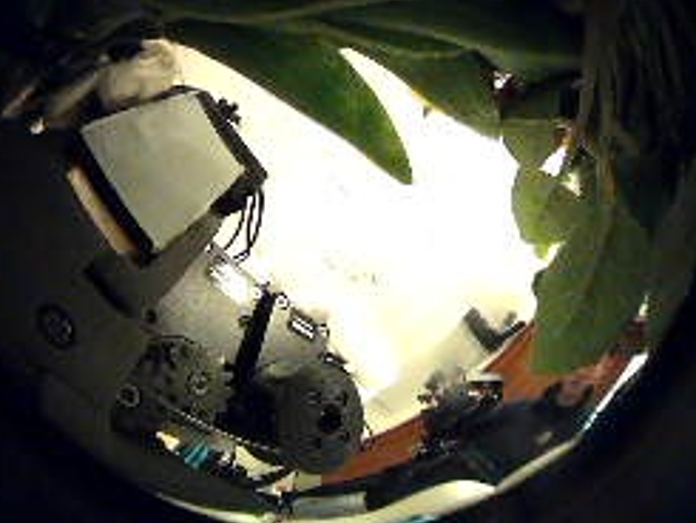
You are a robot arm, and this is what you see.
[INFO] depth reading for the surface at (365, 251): 1256 millimeters
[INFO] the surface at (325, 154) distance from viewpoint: 1139 millimeters
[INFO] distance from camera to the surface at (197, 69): 957 millimeters
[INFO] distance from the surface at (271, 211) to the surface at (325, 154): 465 millimeters
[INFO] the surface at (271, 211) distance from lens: 1212 millimeters
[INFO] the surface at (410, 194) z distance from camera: 1187 millimeters
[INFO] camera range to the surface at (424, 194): 1187 millimeters
